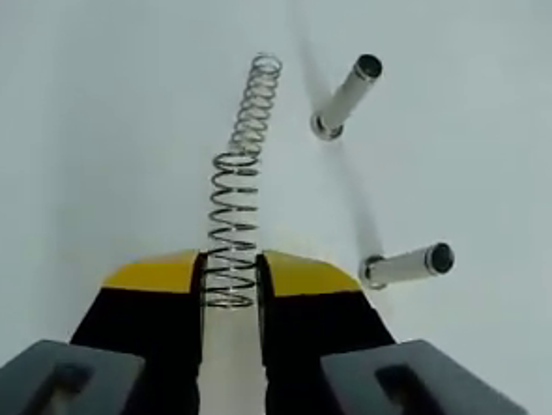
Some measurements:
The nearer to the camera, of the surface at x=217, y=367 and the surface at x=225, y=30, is the surface at x=217, y=367.
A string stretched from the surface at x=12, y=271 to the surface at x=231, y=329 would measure 4 inches.
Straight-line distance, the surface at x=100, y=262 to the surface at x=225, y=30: 6 inches.
